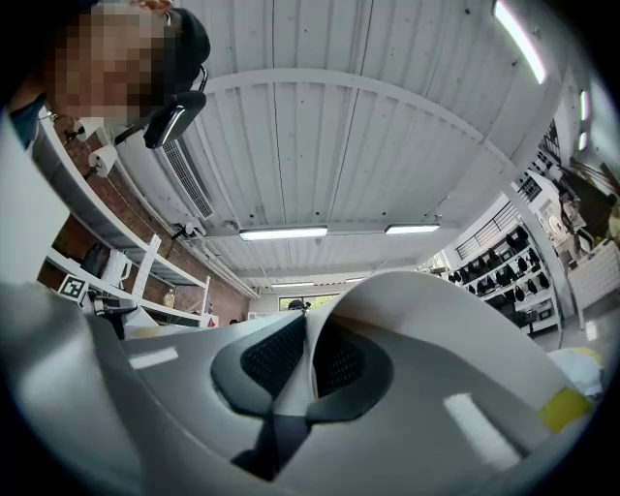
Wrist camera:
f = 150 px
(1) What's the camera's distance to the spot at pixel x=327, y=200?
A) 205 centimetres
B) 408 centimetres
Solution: A
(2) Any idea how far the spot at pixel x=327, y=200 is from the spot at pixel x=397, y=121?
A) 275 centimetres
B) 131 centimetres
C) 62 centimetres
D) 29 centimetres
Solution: B
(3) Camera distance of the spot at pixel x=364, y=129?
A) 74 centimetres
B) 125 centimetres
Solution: B
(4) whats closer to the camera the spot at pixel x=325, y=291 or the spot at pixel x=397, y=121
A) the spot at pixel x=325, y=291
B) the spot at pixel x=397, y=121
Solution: B
